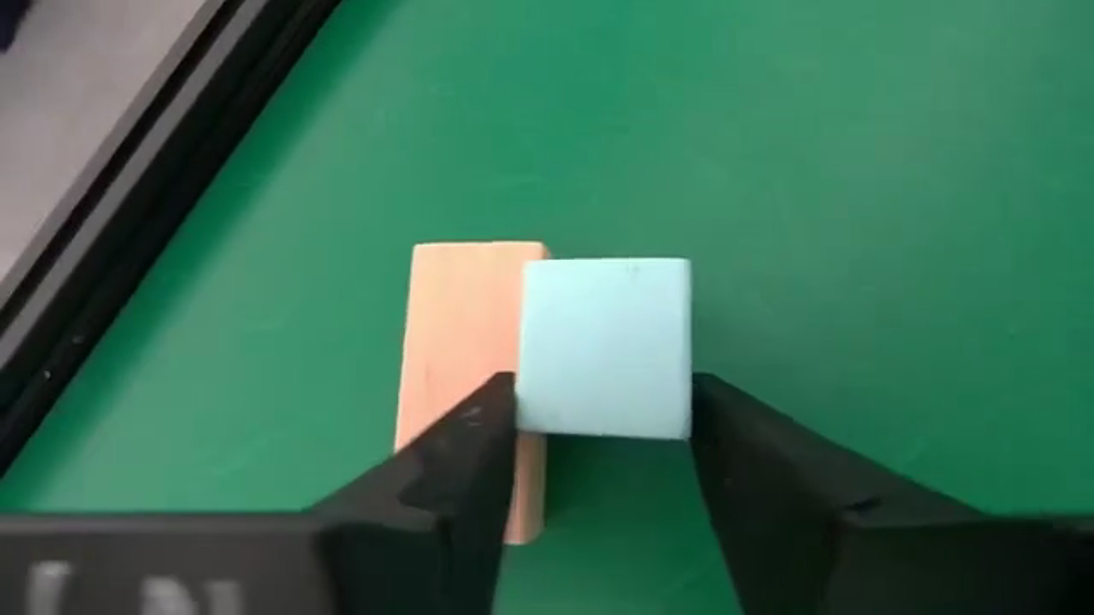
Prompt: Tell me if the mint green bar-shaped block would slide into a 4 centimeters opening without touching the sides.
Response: Yes.

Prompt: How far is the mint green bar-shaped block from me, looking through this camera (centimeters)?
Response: 9.5 centimeters.

